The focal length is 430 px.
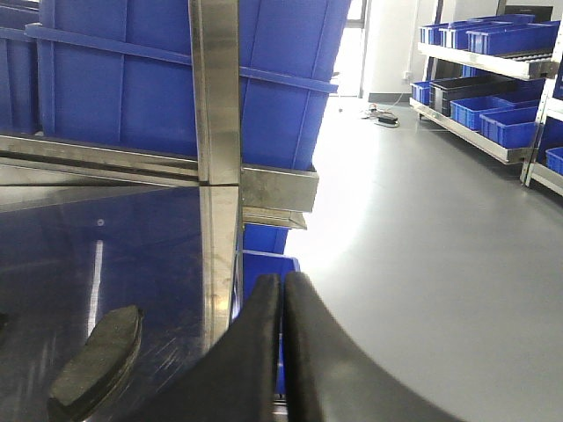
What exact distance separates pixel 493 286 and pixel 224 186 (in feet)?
5.942

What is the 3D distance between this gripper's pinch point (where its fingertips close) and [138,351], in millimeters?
252

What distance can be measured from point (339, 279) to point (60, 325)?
180.7 centimetres

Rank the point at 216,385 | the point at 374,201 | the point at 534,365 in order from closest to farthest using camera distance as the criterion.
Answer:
the point at 216,385 < the point at 534,365 < the point at 374,201

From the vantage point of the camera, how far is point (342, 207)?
278.6 centimetres

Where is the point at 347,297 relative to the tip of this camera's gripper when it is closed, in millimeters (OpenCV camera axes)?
(296, 421, 1835)

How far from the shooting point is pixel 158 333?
1.147 feet

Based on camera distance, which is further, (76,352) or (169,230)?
(169,230)

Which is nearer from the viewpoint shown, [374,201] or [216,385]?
[216,385]

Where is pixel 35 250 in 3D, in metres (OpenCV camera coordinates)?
(-0.263, 0.056, 0.468)

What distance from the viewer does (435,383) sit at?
1.513 m

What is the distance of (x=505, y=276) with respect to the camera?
212.1cm

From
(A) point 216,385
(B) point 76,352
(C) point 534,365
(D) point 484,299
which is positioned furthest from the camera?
(D) point 484,299

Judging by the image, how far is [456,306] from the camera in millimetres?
1901

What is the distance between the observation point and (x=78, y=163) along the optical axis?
2.224 ft

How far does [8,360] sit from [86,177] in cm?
36.9

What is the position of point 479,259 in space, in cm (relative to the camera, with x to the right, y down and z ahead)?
(102.3, 32.1, 225.0)

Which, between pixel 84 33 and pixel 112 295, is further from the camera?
pixel 84 33

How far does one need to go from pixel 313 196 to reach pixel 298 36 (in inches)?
10.24

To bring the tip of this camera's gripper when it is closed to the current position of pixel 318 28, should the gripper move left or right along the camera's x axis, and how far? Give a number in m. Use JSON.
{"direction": "right", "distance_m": 0.059}

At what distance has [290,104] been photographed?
0.721 meters

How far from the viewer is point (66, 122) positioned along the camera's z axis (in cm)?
69.9

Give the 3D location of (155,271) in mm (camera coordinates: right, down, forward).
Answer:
(-126, 74, 434)

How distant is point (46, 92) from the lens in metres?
0.681

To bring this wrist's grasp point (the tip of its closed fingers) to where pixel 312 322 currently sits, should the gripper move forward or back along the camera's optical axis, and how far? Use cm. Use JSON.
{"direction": "back", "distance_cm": 3.2}

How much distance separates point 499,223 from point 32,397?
9.006 feet

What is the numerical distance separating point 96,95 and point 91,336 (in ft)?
1.537
